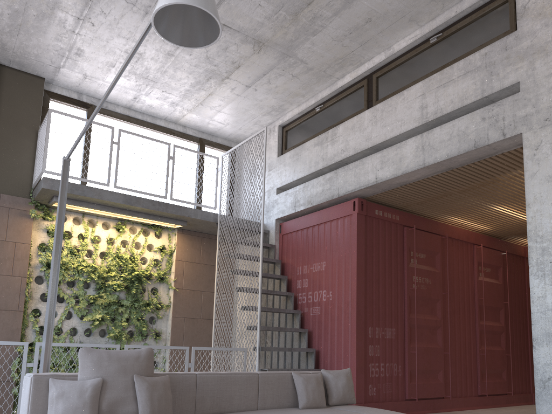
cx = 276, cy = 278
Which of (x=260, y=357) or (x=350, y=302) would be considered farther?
(x=260, y=357)

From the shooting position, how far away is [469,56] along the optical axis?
5.39 meters

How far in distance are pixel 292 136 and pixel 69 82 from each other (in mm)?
3735

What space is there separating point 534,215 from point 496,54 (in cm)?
190

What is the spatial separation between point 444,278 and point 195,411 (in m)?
5.37

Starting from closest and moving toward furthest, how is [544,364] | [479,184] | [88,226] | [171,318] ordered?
[544,364]
[479,184]
[88,226]
[171,318]

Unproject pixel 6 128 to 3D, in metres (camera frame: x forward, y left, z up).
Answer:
(7.07, 4.03, 2.24)

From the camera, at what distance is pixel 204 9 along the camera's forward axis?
2868 millimetres

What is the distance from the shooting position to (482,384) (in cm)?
810

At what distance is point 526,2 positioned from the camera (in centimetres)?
489

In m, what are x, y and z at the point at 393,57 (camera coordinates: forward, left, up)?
(6.47, -1.60, 3.01)

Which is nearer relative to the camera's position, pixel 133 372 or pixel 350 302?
pixel 133 372

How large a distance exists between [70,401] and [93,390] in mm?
156

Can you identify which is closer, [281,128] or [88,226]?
[88,226]

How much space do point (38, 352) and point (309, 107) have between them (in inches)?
218

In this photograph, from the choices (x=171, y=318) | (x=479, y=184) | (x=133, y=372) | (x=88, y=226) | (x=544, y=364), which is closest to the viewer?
(x=133, y=372)

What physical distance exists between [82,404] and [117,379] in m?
0.28

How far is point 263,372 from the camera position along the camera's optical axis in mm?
4366

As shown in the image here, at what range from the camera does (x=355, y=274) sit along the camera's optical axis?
6.65 meters

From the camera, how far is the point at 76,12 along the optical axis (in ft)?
19.5

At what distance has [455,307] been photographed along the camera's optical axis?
7956 millimetres

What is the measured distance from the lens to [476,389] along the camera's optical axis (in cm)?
807

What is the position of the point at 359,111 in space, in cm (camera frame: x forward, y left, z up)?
(690, -122, 244)
